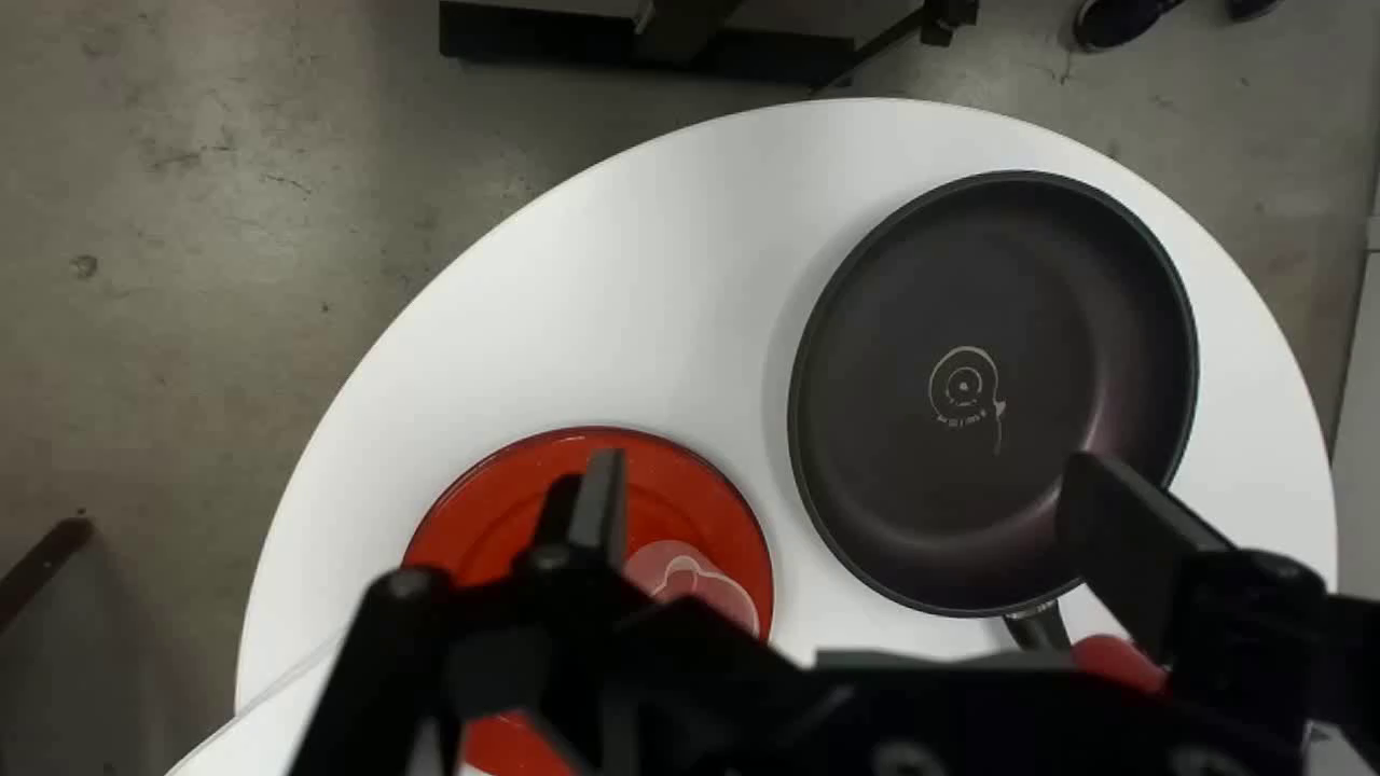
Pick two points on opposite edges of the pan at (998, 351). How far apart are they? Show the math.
Physical size ≈ 31.0 cm
Edges: (871, 586), (1112, 199)
Size in pixels = √((1112 - 871)² + (586 - 199)²) = 456 px
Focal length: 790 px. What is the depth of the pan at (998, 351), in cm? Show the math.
Distance = focal length × physical size / size in pixels = 790 × 31.0 / 456 = 53.7 cm
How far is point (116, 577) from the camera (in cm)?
121.0
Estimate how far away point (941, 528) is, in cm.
60.6
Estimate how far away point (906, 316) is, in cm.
57.0
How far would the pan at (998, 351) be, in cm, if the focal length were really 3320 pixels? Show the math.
Distance = focal length × physical size / size in pixels = 3320 × 31.0 / 456 = 225.7 cm
